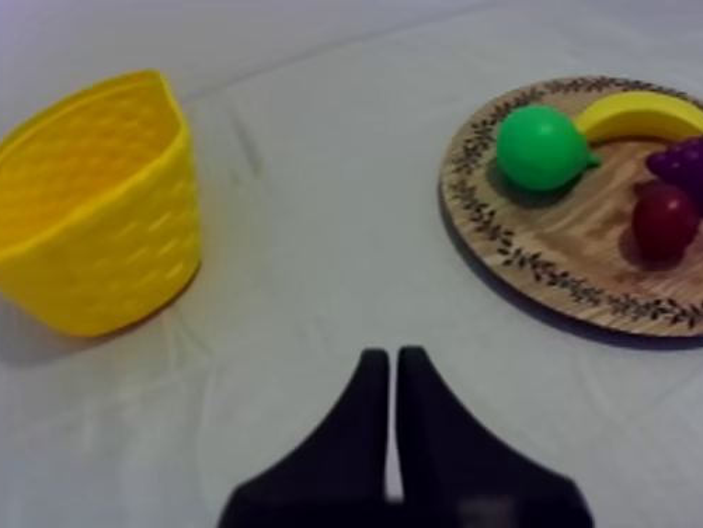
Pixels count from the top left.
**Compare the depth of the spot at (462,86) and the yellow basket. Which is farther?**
the spot at (462,86)

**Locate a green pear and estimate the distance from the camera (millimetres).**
(543,146), 381 mm

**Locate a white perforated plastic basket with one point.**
no white perforated plastic basket in view

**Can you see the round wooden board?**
yep

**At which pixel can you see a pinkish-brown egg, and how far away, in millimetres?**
not in the image

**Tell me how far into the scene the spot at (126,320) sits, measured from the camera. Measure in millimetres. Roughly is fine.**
roughly 393 mm

